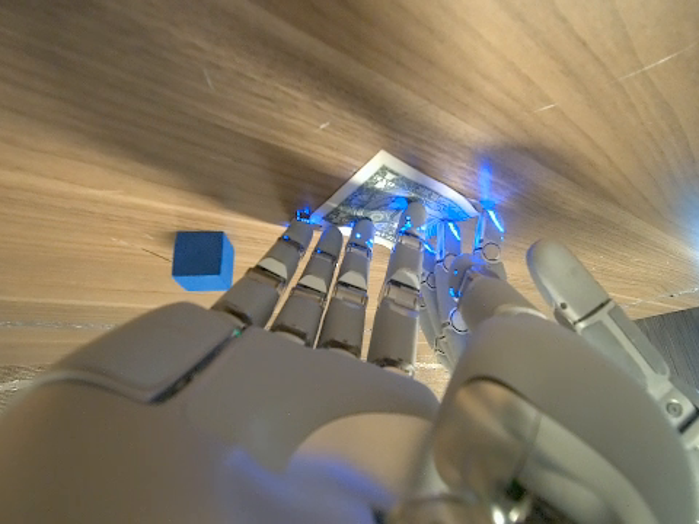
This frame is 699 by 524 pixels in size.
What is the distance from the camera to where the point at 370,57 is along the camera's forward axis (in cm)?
10.3

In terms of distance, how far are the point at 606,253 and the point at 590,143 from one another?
0.532 feet

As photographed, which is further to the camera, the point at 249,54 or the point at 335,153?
the point at 335,153

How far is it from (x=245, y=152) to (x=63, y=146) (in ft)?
0.210

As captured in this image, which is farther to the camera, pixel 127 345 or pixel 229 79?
pixel 229 79

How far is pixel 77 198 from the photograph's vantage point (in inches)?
6.08

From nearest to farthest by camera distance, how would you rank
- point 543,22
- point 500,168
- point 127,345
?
point 127,345 → point 543,22 → point 500,168

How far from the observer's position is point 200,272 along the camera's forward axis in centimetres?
17.7

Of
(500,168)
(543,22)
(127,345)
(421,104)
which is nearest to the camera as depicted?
(127,345)

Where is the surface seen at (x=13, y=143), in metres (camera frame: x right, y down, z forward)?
(-0.120, -0.039, 0.125)

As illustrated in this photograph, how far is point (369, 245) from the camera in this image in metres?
0.157

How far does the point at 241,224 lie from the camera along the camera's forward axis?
0.181 meters

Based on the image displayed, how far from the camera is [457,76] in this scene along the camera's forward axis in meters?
0.110

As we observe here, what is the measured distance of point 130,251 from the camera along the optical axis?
19.8 cm

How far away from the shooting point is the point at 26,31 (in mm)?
93

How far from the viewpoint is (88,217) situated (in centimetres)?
16.7

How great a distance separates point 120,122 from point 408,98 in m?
0.101

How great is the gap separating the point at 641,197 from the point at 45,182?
298mm

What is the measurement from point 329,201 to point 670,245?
0.938ft

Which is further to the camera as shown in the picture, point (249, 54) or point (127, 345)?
point (249, 54)

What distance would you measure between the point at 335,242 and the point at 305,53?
7.4cm

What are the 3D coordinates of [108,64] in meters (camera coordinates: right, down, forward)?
(-0.070, -0.053, 0.102)

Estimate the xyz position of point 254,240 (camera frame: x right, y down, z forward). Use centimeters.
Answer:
(-5.6, -1.1, 19.7)
